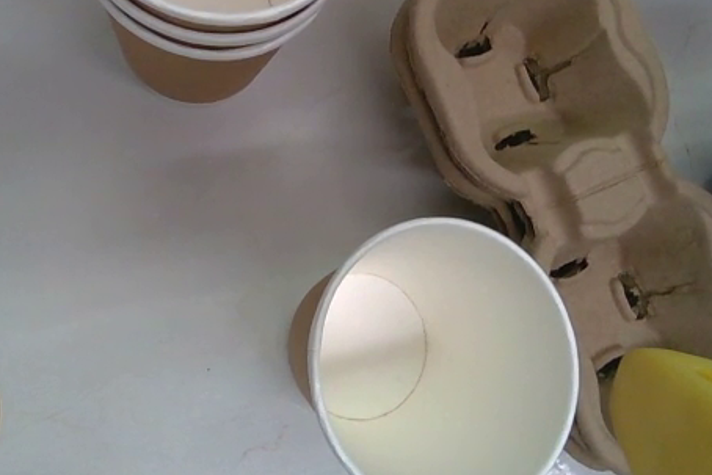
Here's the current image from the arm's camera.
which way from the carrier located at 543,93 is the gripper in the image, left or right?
left

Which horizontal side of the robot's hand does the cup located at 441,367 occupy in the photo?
right

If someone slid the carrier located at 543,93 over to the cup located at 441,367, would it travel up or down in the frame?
down

